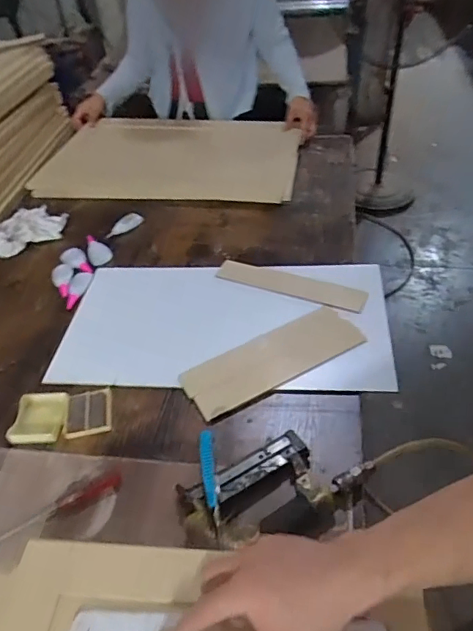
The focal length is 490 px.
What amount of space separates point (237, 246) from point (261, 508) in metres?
0.600

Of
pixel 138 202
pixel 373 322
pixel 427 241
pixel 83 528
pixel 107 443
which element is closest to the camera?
pixel 83 528

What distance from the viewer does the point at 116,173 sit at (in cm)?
132.0

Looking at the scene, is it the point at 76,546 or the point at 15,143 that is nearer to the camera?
the point at 76,546

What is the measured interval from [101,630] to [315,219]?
2.936 feet

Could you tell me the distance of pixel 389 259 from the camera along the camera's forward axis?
2399mm

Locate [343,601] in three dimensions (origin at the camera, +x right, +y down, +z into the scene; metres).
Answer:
(0.084, 0.226, 0.383)

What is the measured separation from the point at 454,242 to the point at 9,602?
244.1cm

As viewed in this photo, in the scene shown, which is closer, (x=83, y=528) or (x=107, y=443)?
(x=83, y=528)

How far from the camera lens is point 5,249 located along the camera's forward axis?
3.535ft

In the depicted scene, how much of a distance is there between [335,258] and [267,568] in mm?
748

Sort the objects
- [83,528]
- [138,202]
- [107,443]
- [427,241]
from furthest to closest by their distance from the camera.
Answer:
[427,241], [138,202], [107,443], [83,528]

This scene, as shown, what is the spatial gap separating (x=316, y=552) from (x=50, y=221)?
935 millimetres

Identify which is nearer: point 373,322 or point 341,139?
point 373,322

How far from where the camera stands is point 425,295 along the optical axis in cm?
213.5

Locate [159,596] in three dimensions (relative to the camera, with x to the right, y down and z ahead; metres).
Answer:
(-0.072, 0.261, 0.451)

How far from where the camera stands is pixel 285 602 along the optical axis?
15.21 inches

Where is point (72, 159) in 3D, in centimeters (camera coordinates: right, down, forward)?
(-43.7, -41.8, 129.7)

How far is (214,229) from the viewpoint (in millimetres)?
1094

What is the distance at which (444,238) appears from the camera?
2.438 meters

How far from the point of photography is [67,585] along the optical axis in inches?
18.82

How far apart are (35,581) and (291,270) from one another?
654 millimetres

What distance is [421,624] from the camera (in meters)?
0.413
